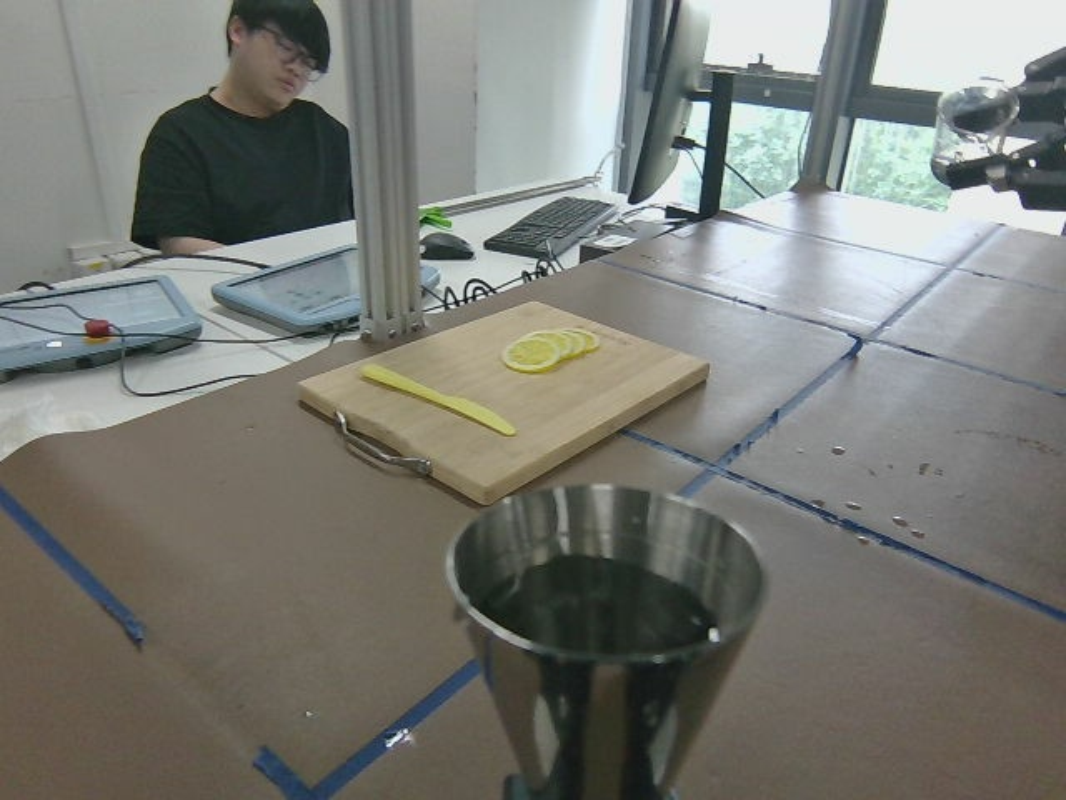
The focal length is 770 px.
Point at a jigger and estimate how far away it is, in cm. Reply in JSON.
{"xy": [608, 599], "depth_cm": 23.0}
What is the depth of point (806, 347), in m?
0.880
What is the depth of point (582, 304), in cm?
96.6
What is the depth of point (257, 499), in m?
0.566
